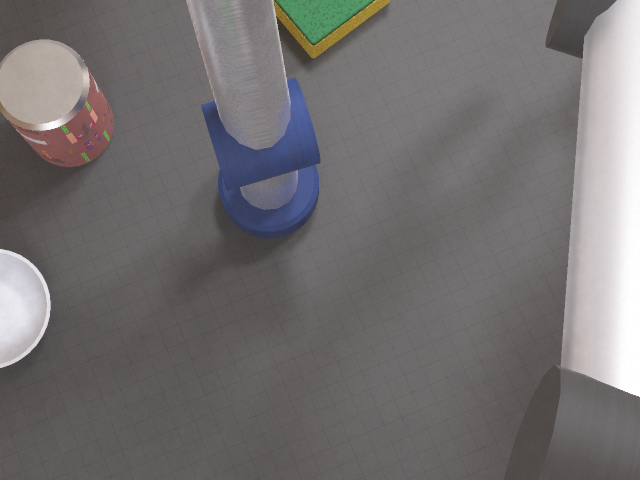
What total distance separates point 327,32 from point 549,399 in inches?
21.26

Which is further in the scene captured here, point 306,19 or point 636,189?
point 306,19

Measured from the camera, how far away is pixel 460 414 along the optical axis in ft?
2.883

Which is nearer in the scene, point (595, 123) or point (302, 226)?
point (595, 123)

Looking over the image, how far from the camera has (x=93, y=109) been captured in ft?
2.776

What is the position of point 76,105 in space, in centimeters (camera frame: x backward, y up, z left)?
(-81.7, 10.2, 18.6)

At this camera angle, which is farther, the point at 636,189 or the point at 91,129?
the point at 91,129

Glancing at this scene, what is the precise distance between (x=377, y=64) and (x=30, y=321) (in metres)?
0.369

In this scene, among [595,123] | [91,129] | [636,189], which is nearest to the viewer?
[636,189]

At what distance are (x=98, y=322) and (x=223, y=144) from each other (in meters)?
0.245

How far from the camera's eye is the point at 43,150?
872 millimetres

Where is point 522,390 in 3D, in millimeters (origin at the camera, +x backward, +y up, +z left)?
(-883, -124, -167)

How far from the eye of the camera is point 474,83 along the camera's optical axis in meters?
0.937

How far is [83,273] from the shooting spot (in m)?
0.901

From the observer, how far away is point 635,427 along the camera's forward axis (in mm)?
410

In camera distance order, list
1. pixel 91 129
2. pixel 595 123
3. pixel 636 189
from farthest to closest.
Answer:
pixel 91 129 → pixel 595 123 → pixel 636 189

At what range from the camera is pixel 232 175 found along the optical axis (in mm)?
735

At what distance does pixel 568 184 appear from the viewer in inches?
36.19

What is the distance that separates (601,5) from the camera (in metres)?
0.580

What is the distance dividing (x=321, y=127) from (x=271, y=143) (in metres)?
0.208

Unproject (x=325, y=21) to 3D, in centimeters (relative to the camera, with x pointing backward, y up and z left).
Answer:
(-91.0, 18.5, -0.5)

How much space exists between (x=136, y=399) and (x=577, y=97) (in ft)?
1.500

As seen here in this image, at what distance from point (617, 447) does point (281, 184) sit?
0.450 metres
